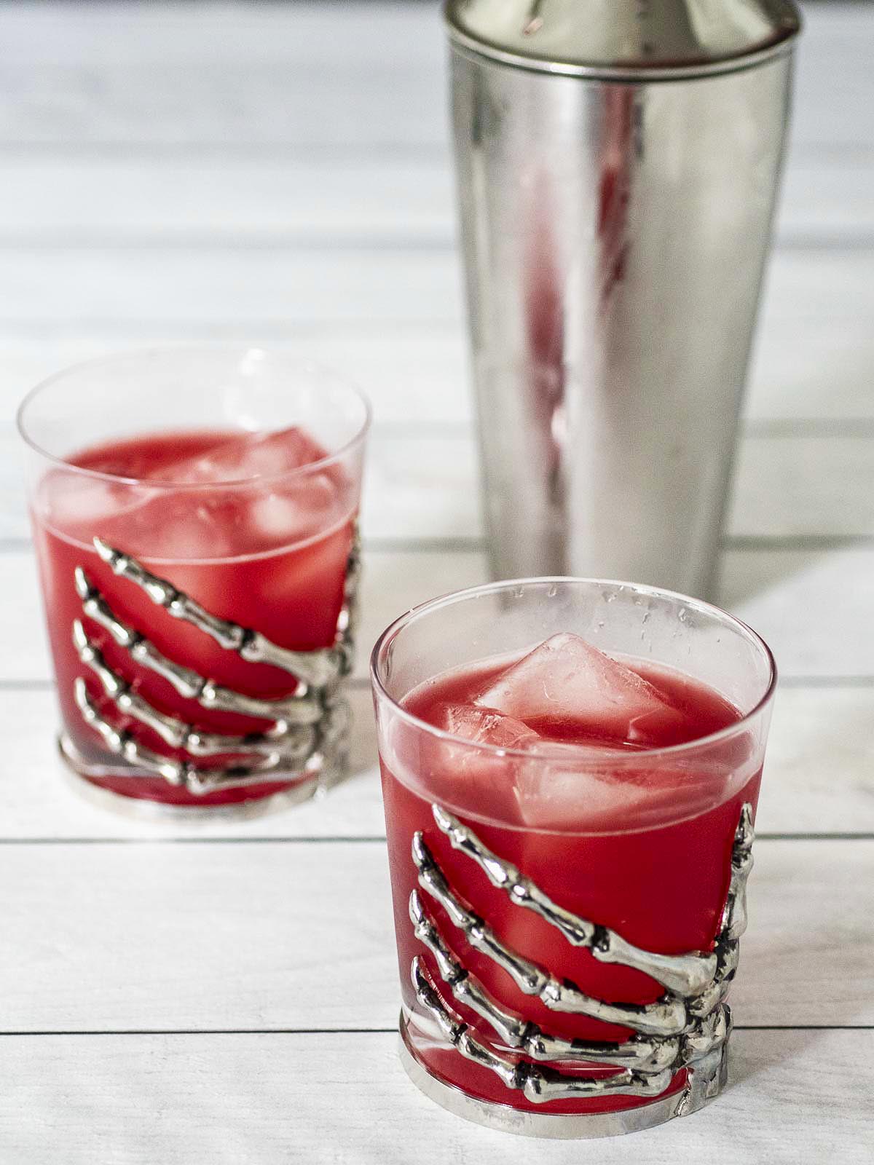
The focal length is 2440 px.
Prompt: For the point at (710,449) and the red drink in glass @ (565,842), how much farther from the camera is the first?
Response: Roughly 22 cm

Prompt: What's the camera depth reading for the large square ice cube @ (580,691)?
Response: Roughly 53 cm

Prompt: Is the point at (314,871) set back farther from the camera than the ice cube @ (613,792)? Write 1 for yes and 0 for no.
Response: 1

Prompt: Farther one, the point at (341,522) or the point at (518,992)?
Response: The point at (341,522)

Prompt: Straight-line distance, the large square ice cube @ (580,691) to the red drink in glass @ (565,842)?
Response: Roughly 5 cm

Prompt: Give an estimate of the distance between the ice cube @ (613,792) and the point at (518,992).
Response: Roughly 5 cm

